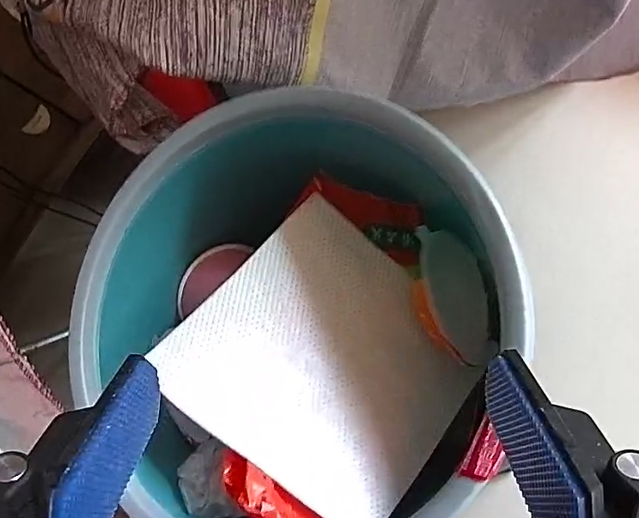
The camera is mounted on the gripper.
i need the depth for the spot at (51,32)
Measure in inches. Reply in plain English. The spot at (51,32) is at a depth of 13.0 inches.
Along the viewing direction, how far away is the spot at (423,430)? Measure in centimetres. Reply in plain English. Measured from the camera, the spot at (423,430) is 23.9 centimetres away.
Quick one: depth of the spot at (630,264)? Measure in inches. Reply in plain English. The distance from the camera to the spot at (630,264) is 21.8 inches.
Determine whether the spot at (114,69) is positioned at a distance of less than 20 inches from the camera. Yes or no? yes
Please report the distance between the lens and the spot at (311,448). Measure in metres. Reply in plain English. The camera sees the spot at (311,448) at a depth of 0.222 metres.
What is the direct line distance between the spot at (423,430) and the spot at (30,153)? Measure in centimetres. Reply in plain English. From the spot at (423,430) to the spot at (30,153) it is 67.2 centimetres.
